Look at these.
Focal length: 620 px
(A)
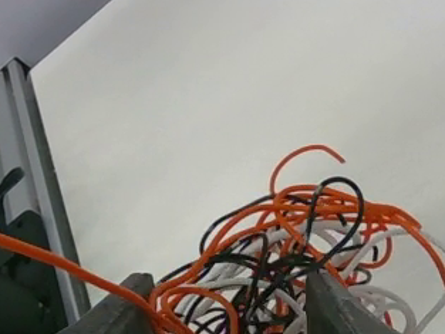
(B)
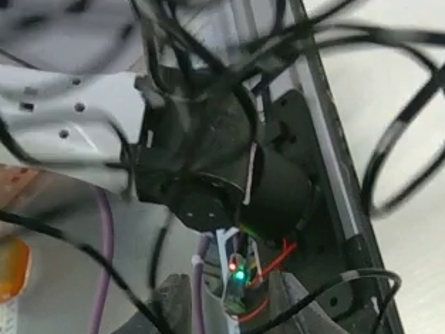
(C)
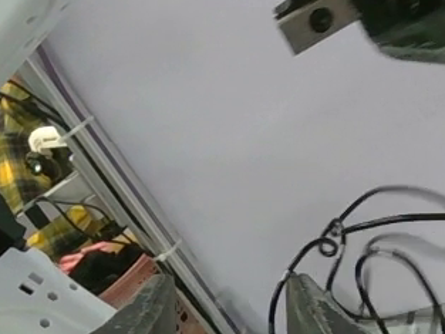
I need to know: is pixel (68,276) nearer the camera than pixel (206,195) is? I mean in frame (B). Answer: no
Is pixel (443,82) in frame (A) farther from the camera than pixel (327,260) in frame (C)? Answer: no
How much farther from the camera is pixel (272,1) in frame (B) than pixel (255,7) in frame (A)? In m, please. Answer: 0.106 m
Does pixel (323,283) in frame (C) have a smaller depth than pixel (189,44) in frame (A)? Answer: no
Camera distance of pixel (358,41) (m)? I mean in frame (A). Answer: 0.410 m
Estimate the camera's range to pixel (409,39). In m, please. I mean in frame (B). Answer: 0.444 m
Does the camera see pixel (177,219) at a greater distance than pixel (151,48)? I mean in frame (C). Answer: yes
